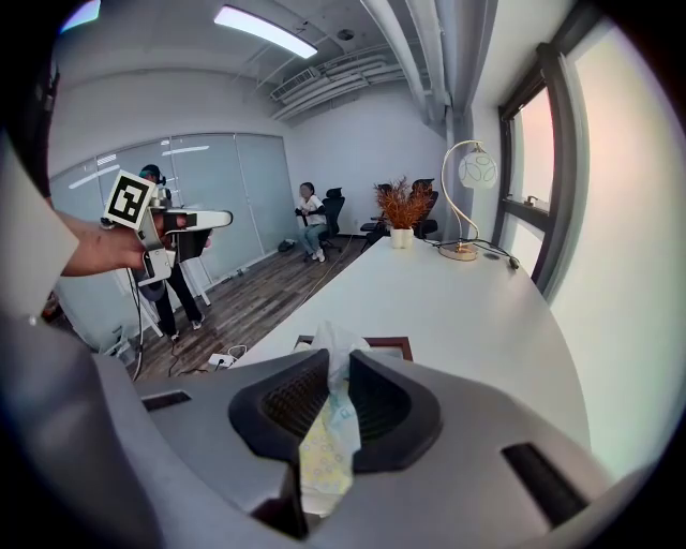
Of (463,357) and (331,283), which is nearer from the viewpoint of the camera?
(463,357)

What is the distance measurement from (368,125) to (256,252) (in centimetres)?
302.7

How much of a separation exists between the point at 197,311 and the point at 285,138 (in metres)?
3.575

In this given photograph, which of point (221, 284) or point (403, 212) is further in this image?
point (221, 284)

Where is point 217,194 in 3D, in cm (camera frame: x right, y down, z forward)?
(-202.5, -126.7, 207.3)

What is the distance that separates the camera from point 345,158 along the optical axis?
2.583 m

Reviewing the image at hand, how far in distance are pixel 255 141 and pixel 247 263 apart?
2.328 m

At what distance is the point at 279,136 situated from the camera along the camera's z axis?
2.644 meters

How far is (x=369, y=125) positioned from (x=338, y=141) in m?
0.634

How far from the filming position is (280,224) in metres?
3.243

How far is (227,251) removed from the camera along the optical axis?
96.17 inches

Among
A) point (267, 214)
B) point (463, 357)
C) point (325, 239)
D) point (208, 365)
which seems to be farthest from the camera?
point (267, 214)

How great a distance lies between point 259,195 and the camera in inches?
106.53

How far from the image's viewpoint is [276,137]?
8.535 ft

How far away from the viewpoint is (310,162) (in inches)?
114.19

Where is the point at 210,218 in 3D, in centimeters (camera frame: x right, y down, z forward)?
(-19.8, -8.3, 19.6)

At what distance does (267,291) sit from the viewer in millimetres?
1972

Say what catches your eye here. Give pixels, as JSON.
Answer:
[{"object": "holder", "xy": [391, 346]}, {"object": "tissue", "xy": [330, 428]}]
